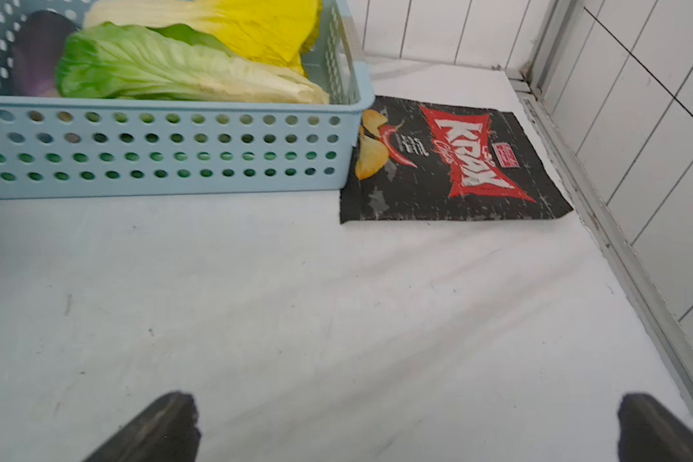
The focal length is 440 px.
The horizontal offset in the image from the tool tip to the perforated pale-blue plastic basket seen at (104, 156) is 0.20 meters to the left.
